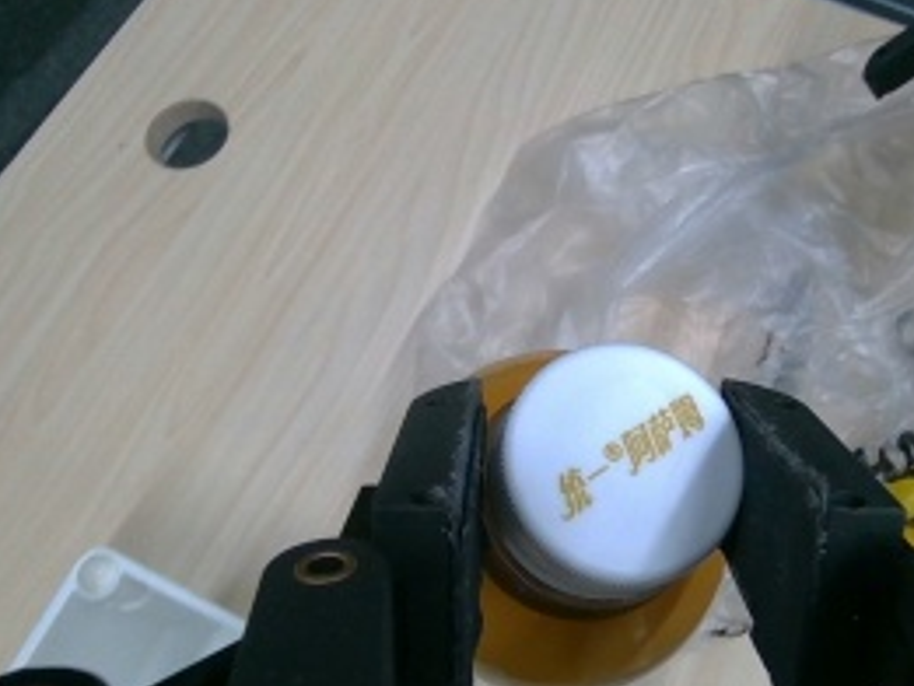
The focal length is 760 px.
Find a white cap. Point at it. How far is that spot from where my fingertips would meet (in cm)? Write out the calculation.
Where the fingertips would meet: pixel (600, 446), depth ≈ 11.4 cm
White cap: pixel (614, 470), depth ≈ 9.0 cm
Ahead = object depth - fingertip depth = 9.0 - 11.4 = -2.4 cm
Right of the fingertips ≈ 0.0 cm
Down from the fingertips ≈ 0.1 cm
Straight-line distance = √(ahead² + right² + down²) = √((-2.4)² + 0.0² + 0.1²) = 2.4 cm
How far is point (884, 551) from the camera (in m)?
0.073
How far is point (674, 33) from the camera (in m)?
0.460
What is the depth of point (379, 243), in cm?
41.9
